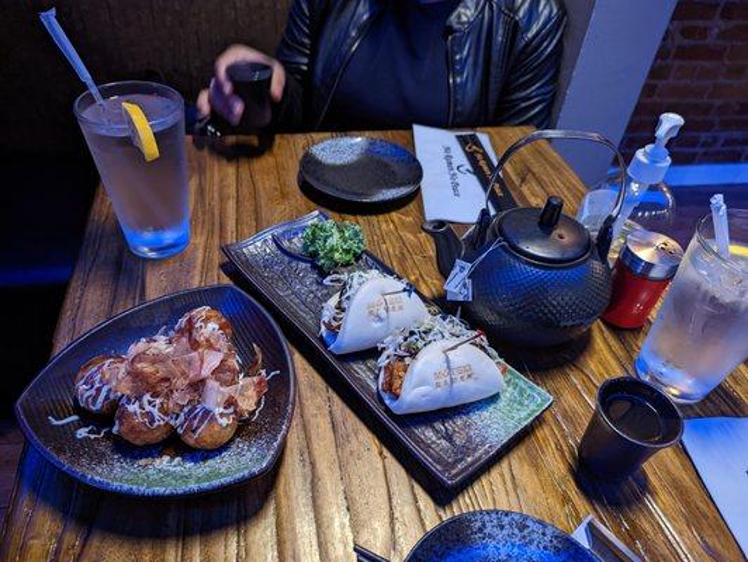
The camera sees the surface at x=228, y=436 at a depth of 17.6 inches.
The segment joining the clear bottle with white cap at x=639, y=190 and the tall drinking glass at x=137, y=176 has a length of 17.5 inches.
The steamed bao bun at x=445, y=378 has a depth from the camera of 18.7 inches.
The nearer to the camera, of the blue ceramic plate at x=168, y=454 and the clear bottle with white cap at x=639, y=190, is the blue ceramic plate.
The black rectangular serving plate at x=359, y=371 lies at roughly 20.1 inches from the camera.
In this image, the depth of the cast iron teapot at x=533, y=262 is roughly 19.6 inches.
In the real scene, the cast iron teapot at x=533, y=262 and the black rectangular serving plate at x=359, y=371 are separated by 6.2 inches, point to point.
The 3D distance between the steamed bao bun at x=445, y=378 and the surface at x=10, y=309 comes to 25.7 inches.
